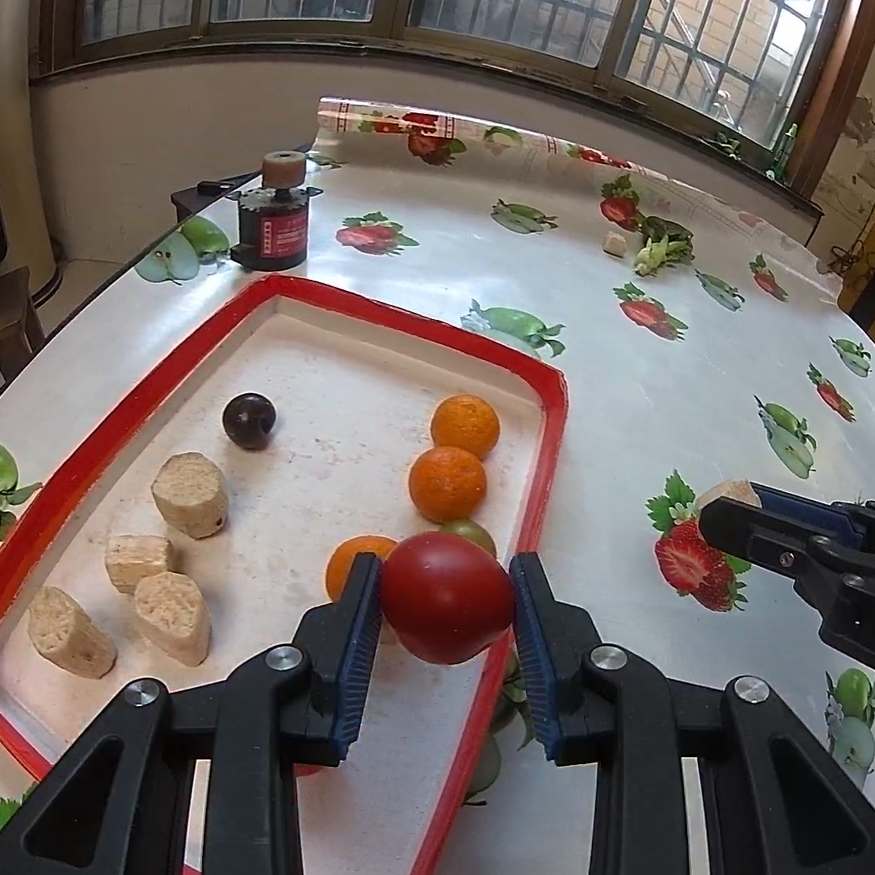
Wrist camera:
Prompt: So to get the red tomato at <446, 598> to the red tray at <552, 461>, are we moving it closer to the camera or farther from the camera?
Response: Farther.

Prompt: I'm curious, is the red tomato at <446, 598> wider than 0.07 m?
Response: No.

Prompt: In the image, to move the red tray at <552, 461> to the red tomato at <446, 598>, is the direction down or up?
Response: Down.

